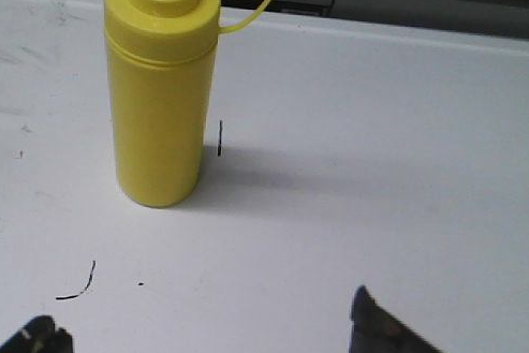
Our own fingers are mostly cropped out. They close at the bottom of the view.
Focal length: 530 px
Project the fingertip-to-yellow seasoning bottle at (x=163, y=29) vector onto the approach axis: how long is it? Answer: 17.4 cm
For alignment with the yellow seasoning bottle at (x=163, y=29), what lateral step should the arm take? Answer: Left 2.1 cm
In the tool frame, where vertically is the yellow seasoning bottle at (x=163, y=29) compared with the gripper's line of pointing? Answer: Up 6.0 cm
